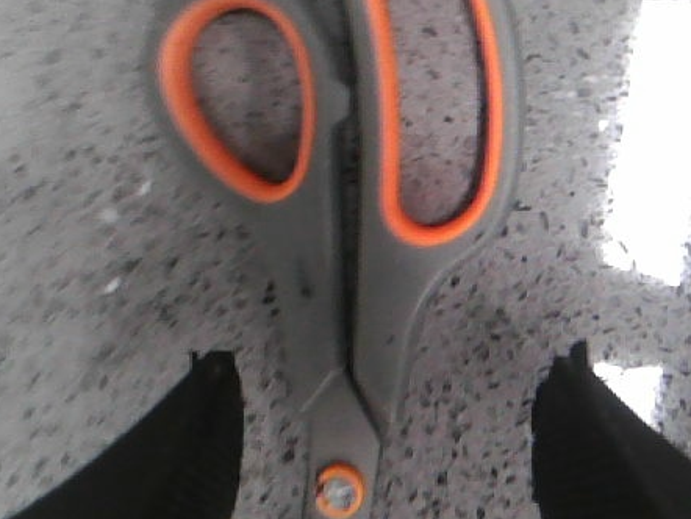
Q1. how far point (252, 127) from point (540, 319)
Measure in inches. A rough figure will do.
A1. That's roughly 3 in.

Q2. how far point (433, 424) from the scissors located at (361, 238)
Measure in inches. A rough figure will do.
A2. That's roughly 2 in.

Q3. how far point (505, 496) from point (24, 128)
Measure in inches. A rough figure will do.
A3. That's roughly 5 in.

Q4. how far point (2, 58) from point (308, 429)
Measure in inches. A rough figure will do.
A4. That's roughly 4 in.

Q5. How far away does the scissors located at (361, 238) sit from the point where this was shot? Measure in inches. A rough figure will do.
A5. Approximately 6 in.

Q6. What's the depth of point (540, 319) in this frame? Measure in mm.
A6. 165 mm.

